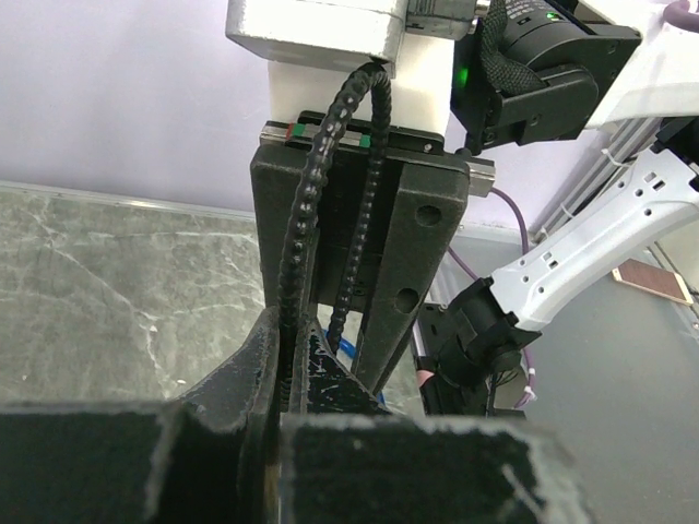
<question>What is the depth value of pixel (x=441, y=120)?</question>
<answer>16 cm.</answer>
<question>how far is it pixel (x=441, y=120) to pixel (x=412, y=227)</question>
<answer>4 cm.</answer>
<question>Please compute the straight-line distance between pixel (x=299, y=321) and pixel (x=509, y=290).</question>
<answer>41 cm.</answer>
<question>Which of these is closer to the viewer: pixel (x=299, y=321) or pixel (x=509, y=290)?</question>
<answer>Pixel (x=299, y=321).</answer>
<question>How far does the camera sit from pixel (x=412, y=227)?</question>
<answer>15 cm.</answer>
<question>Looking at this photo, would you say pixel (x=485, y=325) is nearer to the camera than pixel (x=375, y=78)? Write 1 for yes and 0 for no.</question>
<answer>0</answer>
<question>Distance from camera to pixel (x=91, y=75): does it exceed 90 cm? Write 1 for yes and 0 for no.</question>
<answer>0</answer>
<question>Compute the norm of the vector from pixel (x=485, y=325) to pixel (x=375, y=78).</question>
<answer>42 cm.</answer>
